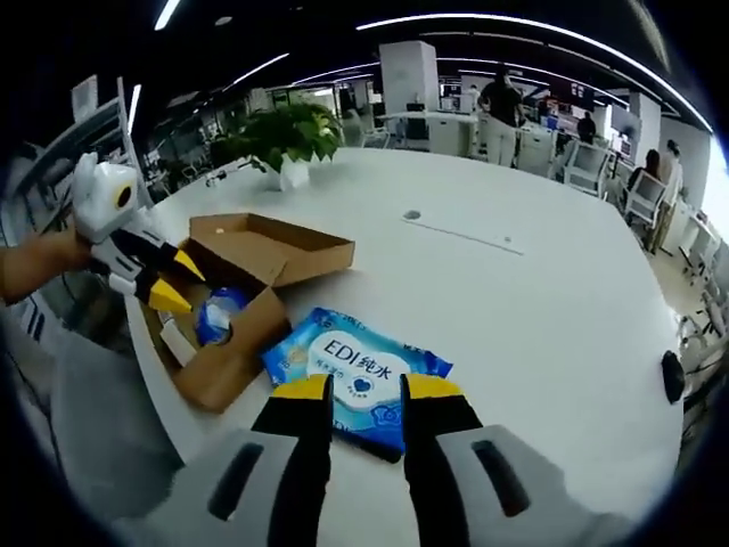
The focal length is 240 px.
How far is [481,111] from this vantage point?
2027 mm

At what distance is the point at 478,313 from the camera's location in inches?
11.66

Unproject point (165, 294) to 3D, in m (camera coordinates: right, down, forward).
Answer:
(-0.194, 0.025, 0.173)

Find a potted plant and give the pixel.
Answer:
(285, 131)

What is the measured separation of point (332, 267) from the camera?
1.080 ft

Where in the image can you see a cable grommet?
[411, 214]

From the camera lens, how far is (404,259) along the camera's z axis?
1.308 ft

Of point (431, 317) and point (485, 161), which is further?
point (485, 161)

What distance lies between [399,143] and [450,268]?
4.286m

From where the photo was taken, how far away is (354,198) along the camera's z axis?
0.607m

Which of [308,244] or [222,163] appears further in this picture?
[222,163]

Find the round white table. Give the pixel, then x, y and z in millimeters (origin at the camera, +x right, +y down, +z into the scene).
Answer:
(524, 296), at (239, 42, 303)

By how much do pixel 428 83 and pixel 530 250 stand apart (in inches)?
217.90

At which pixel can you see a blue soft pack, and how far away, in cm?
(219,313), 26.0 cm

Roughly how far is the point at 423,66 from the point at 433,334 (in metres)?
5.642

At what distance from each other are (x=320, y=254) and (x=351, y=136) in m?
4.985

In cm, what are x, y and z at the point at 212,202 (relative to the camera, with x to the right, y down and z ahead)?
(-62.6, -27.4, 81.1)

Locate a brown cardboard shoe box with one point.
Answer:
(268, 245)

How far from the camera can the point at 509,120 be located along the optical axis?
1775mm

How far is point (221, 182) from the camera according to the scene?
41.04 inches

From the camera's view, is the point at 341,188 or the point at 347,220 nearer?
the point at 347,220

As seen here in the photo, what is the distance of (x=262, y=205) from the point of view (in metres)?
0.668
